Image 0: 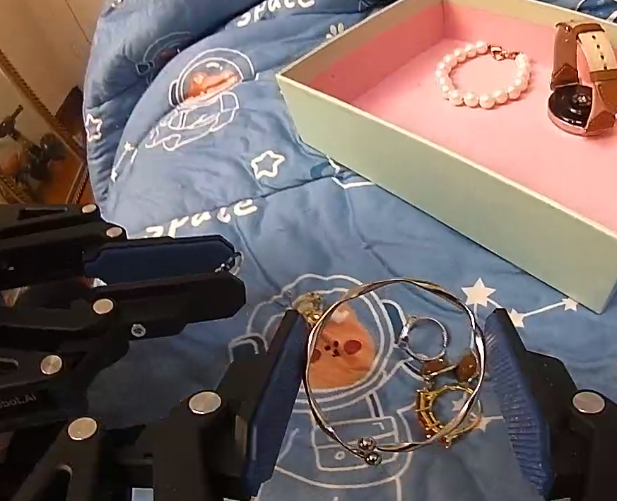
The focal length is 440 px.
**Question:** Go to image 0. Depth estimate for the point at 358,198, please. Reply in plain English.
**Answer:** It's about 225 mm away.

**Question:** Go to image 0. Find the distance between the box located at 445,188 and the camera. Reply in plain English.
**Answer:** Approximately 174 mm.

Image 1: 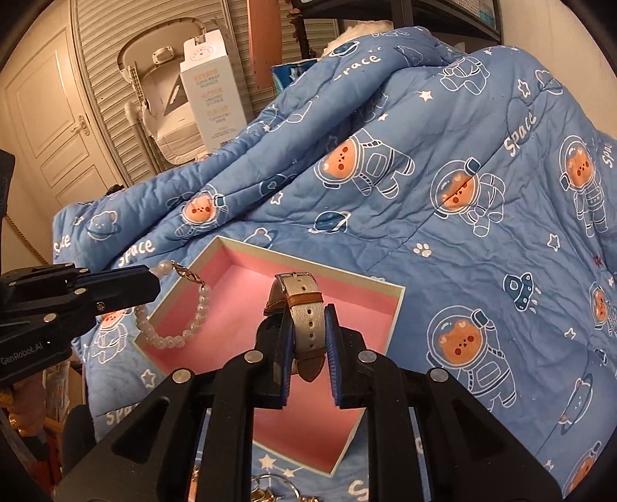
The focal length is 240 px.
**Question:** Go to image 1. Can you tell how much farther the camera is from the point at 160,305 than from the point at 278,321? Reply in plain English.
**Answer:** Depth difference is 87 mm.

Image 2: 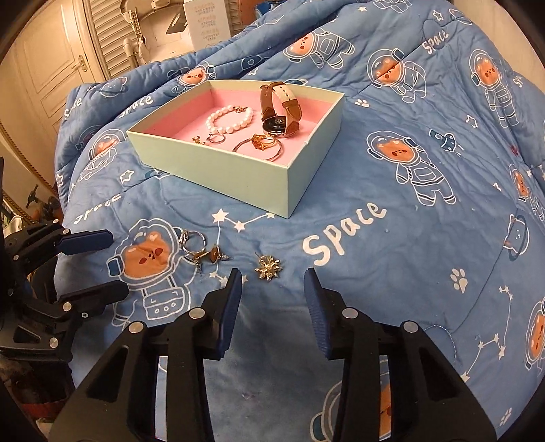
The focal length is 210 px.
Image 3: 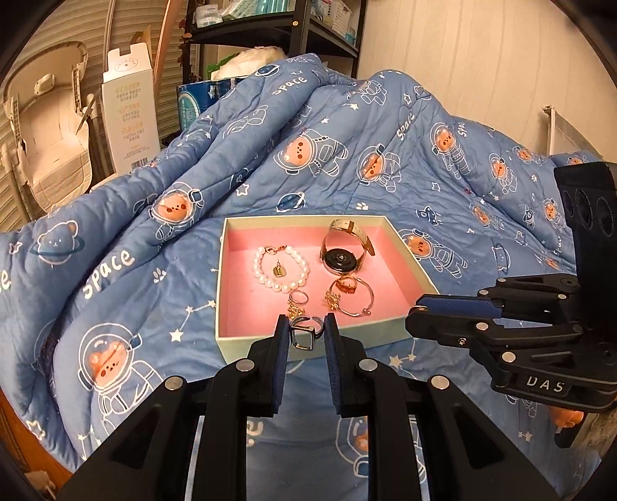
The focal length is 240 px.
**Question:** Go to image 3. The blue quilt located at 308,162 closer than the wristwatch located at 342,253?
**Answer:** No.

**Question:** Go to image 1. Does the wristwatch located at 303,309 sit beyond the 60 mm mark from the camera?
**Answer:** Yes.

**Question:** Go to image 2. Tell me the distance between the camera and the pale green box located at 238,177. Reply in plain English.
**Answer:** Roughly 145 mm from the viewpoint.

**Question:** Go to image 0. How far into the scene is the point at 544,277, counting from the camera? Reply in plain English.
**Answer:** Around 159 mm.

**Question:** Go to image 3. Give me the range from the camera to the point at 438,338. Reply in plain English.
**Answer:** Close to 114 mm.

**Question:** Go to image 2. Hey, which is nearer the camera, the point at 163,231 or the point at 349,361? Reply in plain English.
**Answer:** The point at 349,361 is nearer.

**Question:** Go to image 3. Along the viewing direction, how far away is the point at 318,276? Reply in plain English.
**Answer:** Around 268 mm.

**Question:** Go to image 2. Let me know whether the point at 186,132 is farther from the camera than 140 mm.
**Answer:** Yes.

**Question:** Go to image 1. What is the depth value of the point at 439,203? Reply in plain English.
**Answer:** Somewhere near 247 mm.

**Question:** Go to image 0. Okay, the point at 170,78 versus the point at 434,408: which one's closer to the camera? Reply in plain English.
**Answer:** The point at 434,408, by the look of it.

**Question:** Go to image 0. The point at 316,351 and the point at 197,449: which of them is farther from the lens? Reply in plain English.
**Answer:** Probably the point at 316,351.

